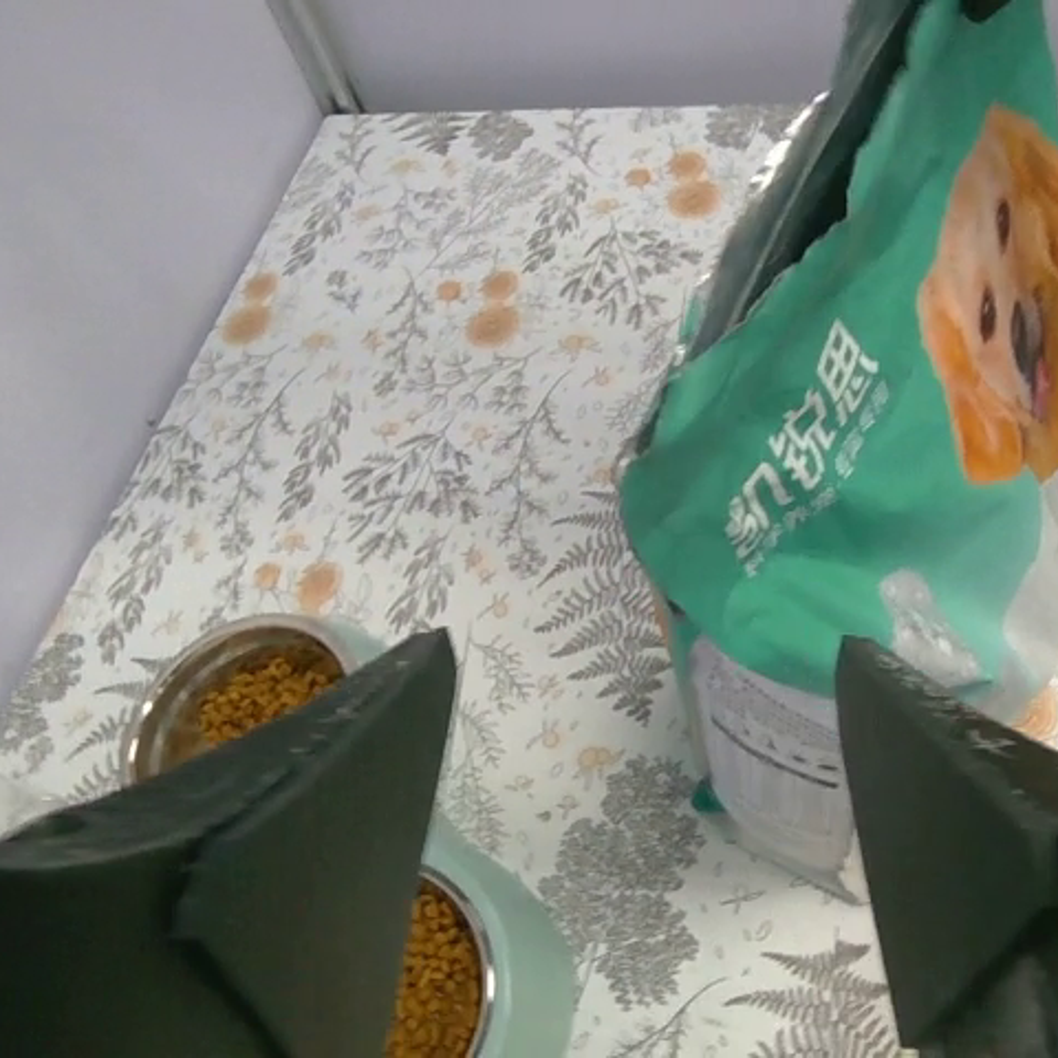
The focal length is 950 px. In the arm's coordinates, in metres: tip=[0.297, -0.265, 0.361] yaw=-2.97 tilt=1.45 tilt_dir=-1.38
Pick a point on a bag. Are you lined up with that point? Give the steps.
Bag: at (854, 479)
Where the gripper would land if it went straight down: (782, 984)
Offset right in the image: about 0.041 m
Offset up in the image: about 0.074 m
Image right, in the arm's axes = (cos(yaw), sin(yaw)) = (cos(-2.97), sin(-2.97)) = (-0.985, -0.171)
Image up, in the arm's axes = (-sin(yaw), cos(yaw)) = (0.171, -0.985)
Move = offset right * image right + offset up * image up = 0.041 * (-0.985, -0.171) + 0.074 * (0.171, -0.985) = (-0.028, -0.080) m
Target = tip + move = (0.297, -0.265) + (-0.028, -0.080) = (0.269, -0.345) m
Length of the move = sqrt((-0.028)^2 + (-0.080)^2) = 0.085 m
Lined up (within 0.02 m)? 0.085 >= 0.02, so no
